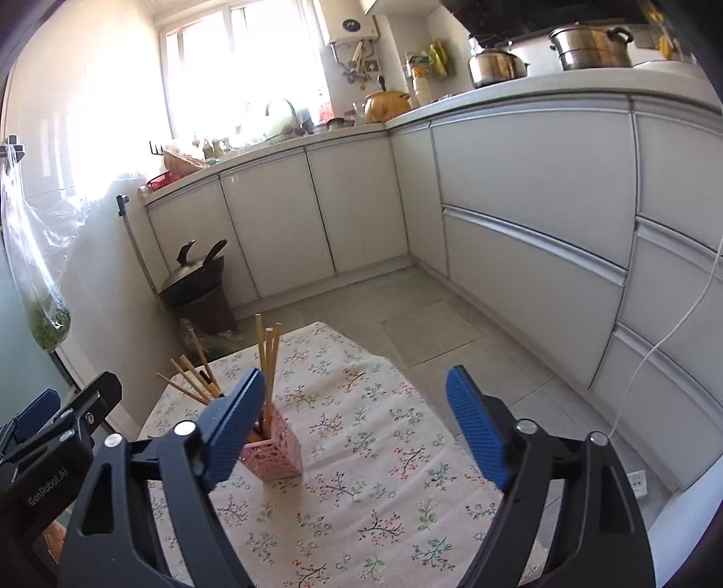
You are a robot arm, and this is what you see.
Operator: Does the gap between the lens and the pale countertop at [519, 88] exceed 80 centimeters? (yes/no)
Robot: No
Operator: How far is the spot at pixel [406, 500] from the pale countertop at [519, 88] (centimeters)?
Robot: Approximately 76.9 centimeters.
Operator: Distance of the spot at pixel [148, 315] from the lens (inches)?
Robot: About 34.3 inches from the camera.
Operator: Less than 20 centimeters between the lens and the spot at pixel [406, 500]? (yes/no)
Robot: No
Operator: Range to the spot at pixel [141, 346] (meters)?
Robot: About 0.766 meters.
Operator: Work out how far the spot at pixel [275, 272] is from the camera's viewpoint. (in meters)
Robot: Its depth is about 1.312 meters.
